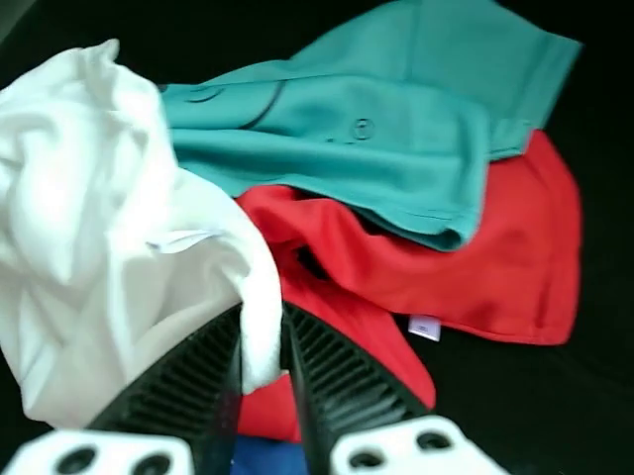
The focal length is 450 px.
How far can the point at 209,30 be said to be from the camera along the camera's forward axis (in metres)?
0.35

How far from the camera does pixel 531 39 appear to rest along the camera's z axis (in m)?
0.27

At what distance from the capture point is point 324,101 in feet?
0.92

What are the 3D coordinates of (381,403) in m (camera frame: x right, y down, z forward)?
(0.015, 0.034, 0.088)

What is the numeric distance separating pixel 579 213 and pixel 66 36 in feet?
1.31

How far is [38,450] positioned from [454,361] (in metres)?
0.23

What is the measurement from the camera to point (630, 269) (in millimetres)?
248

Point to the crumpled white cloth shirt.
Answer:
[89,227]

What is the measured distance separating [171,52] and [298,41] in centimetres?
10.0

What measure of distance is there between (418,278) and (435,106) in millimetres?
107

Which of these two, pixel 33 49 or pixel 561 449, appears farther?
pixel 33 49

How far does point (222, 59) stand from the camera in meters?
0.34

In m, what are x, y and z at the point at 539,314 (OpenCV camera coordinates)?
(0.130, 0.046, 0.253)

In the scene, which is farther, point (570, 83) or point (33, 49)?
point (33, 49)

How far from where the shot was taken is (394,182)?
0.26 metres

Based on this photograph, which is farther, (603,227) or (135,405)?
(603,227)

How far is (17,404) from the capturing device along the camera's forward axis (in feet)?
0.94

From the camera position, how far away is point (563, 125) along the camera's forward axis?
26.6 centimetres
